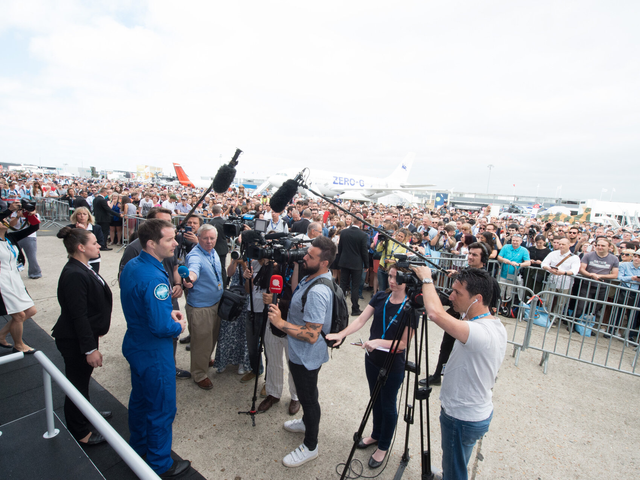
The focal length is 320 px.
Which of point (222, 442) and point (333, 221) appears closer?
point (222, 442)

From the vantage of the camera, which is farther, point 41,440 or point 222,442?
point 222,442

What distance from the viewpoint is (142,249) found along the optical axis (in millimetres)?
2415

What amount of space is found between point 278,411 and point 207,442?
714 millimetres

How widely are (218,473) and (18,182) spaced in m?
19.0

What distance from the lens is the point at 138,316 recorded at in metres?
2.35

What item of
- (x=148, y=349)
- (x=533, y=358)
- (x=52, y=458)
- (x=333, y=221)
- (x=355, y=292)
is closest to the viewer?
(x=52, y=458)

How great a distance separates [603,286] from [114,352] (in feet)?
27.0

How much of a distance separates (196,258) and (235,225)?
614 millimetres

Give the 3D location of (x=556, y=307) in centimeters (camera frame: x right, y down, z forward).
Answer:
(473, 135, 629)

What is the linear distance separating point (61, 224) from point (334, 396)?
48.8 feet

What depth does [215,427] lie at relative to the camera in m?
3.07

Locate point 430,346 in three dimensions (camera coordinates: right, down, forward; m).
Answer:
(1.73, 1.66, 4.96)

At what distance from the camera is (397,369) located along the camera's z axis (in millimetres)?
2565

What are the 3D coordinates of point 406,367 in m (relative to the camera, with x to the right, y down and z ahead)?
(0.67, 0.98, 2.45)

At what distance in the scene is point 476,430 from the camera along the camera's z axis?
2.03 metres

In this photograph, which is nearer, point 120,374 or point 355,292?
point 120,374

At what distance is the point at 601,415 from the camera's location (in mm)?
3479

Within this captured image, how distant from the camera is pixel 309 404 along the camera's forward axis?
2.58 m

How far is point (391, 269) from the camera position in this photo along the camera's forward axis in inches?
101

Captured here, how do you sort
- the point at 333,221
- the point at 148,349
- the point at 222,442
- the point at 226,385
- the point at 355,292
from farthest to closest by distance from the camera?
the point at 333,221 → the point at 355,292 → the point at 226,385 → the point at 222,442 → the point at 148,349

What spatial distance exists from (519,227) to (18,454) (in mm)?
12205

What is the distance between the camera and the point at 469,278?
6.77 feet
